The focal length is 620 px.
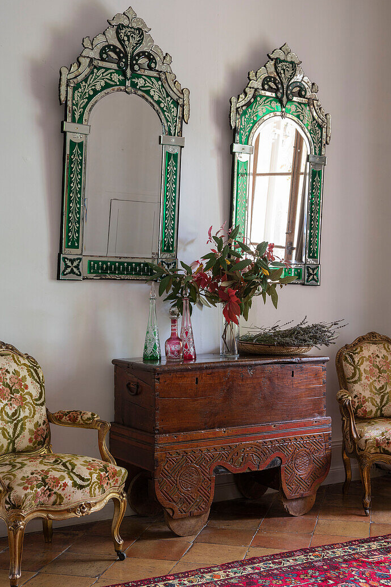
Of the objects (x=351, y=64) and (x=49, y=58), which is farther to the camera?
(x=351, y=64)

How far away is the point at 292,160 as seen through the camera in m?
4.11

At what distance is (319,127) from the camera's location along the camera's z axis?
4.22m

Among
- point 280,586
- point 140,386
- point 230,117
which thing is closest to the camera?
point 280,586

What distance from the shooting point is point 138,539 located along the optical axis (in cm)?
317

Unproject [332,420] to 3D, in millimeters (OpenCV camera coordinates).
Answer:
(967, 898, 4347)

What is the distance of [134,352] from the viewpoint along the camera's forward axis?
3612mm

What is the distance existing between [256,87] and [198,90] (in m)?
0.39

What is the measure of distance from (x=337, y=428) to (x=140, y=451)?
1.74 metres

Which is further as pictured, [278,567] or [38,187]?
[38,187]

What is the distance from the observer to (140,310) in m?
3.63

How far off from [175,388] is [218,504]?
3.47ft

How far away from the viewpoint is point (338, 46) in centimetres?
435

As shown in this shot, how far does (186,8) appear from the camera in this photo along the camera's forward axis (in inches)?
148

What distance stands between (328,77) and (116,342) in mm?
2386

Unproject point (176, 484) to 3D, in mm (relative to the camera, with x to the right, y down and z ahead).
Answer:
(-98, 969, 3126)

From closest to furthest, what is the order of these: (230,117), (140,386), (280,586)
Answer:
1. (280,586)
2. (140,386)
3. (230,117)

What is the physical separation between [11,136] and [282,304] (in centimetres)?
202

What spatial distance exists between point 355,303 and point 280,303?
0.67 metres

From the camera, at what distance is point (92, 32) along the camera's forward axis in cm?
344

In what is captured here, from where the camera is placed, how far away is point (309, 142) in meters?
4.17

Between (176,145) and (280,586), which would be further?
(176,145)

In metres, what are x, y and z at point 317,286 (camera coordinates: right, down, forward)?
(0.85, -0.05, 4.30)
